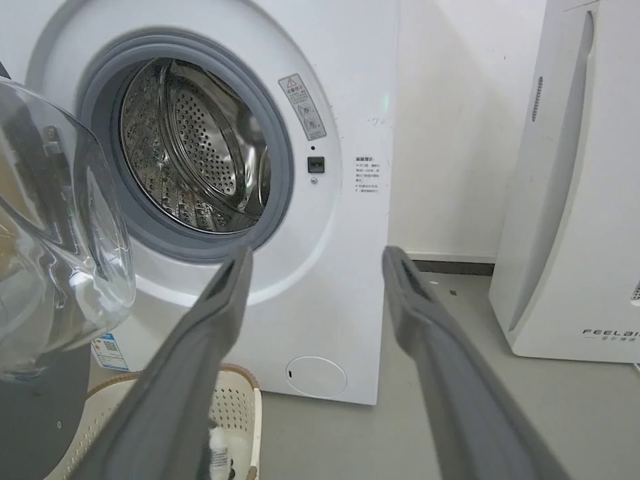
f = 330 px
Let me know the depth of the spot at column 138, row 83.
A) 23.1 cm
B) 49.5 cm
B)
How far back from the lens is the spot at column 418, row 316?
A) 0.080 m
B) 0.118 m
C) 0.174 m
A)
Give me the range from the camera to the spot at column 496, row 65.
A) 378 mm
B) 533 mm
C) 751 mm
C)
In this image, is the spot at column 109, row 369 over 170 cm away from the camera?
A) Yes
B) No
B)
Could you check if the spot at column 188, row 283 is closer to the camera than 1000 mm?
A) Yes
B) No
A)
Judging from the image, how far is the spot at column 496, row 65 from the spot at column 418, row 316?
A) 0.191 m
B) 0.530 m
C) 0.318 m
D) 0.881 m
D)
